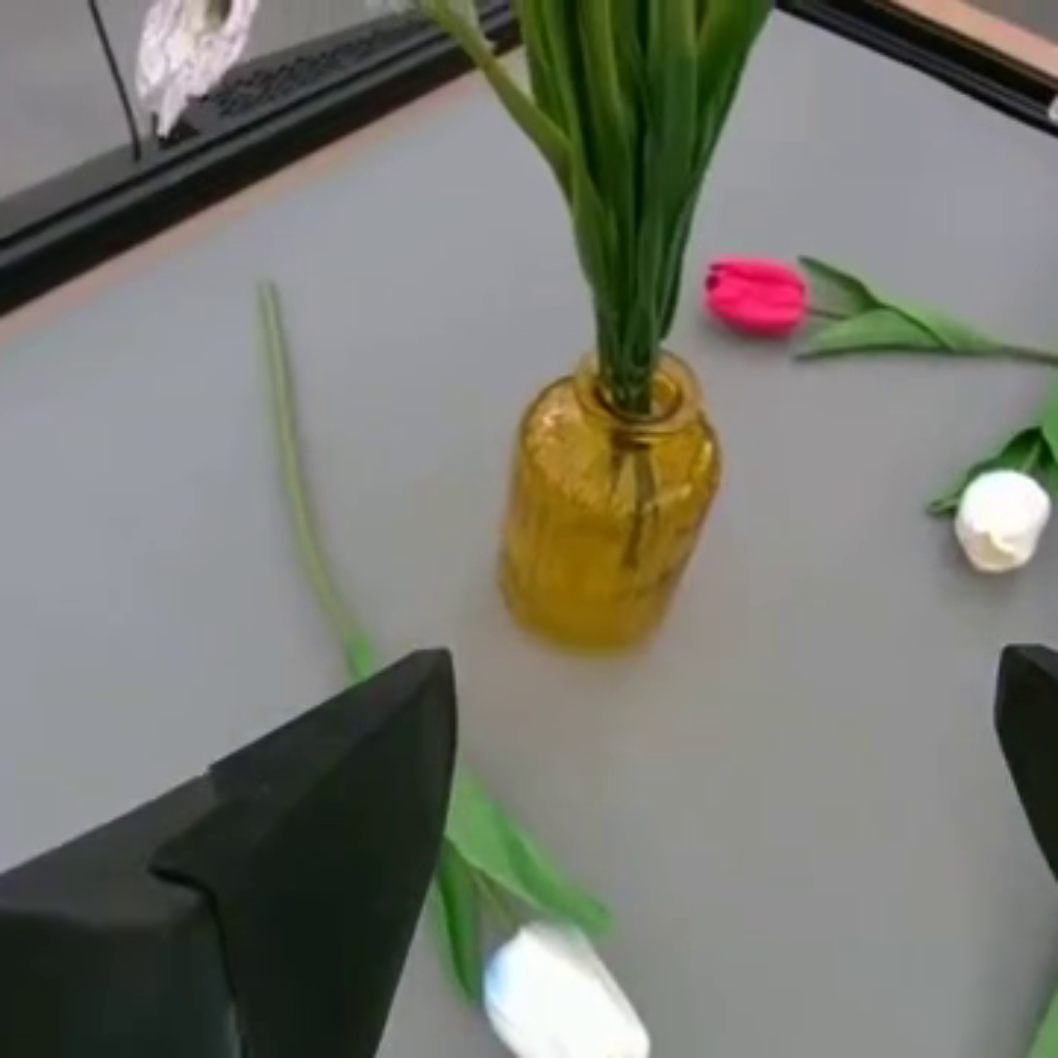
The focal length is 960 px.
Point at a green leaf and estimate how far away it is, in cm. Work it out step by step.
Pixel: (459, 921)
Endpoints: (453, 850), (461, 991)
Apparent size = sqrt((461 - 453)^2 + (991 - 850)^2) = 141 px
Actual size ≈ 3.6 cm
Depth = focal length * actual size / apparent size = 960 * 3.6 / 141 = 24.5 cm
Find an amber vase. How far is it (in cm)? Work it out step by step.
Pixel: (615, 471)
Endpoints: (513, 484), (708, 513)
Apparent size = sqrt((708 - 513)^2 + (513 - 484)^2) = 197 px
Actual size ≈ 5.7 cm
Depth = focal length * actual size / apparent size = 960 * 5.7 / 197 = 27.8 cm
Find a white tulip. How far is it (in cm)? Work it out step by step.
Pixel: (1000, 518)
Endpoints: (978, 569), (1020, 475)
Apparent size = sqrt((1020 - 978)^2 + (569 - 475)^2) = 103 px
Actual size ≈ 4.1 cm
Depth = focal length * actual size / apparent size = 960 * 4.1 / 103 = 38.2 cm
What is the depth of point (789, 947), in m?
0.272
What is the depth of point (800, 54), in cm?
61.7
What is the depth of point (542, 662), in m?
0.313
